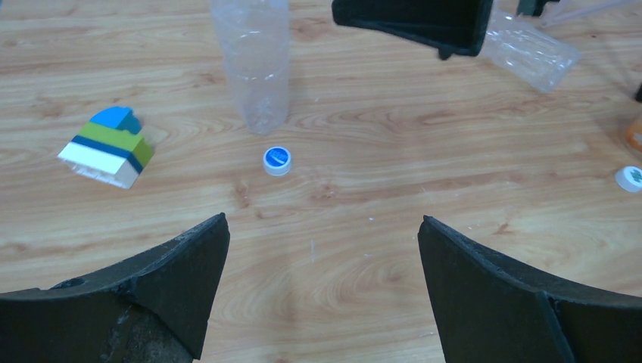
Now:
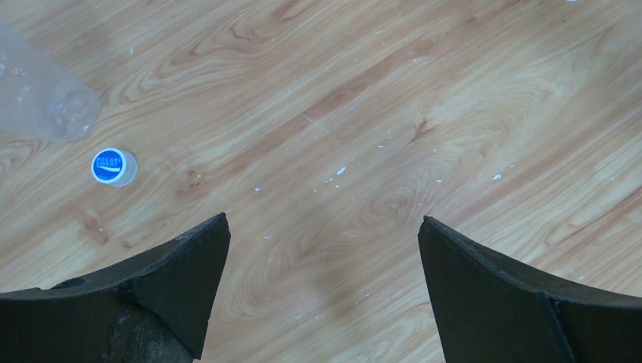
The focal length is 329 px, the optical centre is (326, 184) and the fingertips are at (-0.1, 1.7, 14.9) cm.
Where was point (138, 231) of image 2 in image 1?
[272, 209]
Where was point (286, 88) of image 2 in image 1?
[413, 163]
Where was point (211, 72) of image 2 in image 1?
[365, 133]
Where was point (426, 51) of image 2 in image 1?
[517, 180]
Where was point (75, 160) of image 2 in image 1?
[251, 146]
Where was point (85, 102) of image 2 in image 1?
[275, 115]
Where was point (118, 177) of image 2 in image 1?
[281, 167]
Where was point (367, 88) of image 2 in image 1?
[470, 186]
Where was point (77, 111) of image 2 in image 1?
[268, 118]
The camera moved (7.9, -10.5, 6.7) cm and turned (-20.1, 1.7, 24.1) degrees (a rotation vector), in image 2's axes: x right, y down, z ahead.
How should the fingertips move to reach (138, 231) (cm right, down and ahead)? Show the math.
Match in image 1: (272, 209)
Lens distortion: small
Corrected for the turn = (272, 209) rotated by (20.1, -1.7, -24.1) degrees = (252, 118)
Shift in x = 252 − 138 = 114 px
Pixels from centre = 252 − 326 = -74 px
Depth = (focal length × move right − pixels from centre × move ahead) / shift = (329 × 7.9 − (-74) × 6.7) / 114 = (2599.1 − (-495.8)) / 114 = 3094.9 / 114 = 27.1 cm
Right of the camera ≈ -15.7 cm
Down from the camera ≈ 3.9 cm
From the fingertips = (right, down, depth) − fingertips = (-15.7, 3.9, 27.1) − (-0.1, 1.7, 14.9) = (-15.6, 2.2, 12.2) cm
Between the fingers? no
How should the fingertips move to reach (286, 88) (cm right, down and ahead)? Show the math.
Match in image 1: (413, 163)
Lens distortion: small
Corrected for the turn = (413, 163) rotated by (20.1, -1.7, -24.1) degrees = (368, 7)
Shift in x = 368 − 286 = 82 px
Pixels from centre = 368 − 326 = 42 px
Depth = (focal length × move right − pixels from centre × move ahead) / shift = (329 × 7.9 − 42 × 6.7) / 82 = (2599.1 − 281.4) / 82 = 2317.7 / 82 = 28.3 cm
Right of the camera = (x − centre x) × depth / focal length = (286 − 326) × 28.3 / 329 = -3.4 cm
Down from the camera = (y − centre y) × depth / focal length = (88 − 184) × 28.3 / 329 = -8.3 cm
From the fingertips = (right, down, depth) − fingertips = (-3.4, -8.3, 28.3) − (-0.1, 1.7, 14.9) = (-3.3, -10.0, 13.4) cm
Between the fingers? no
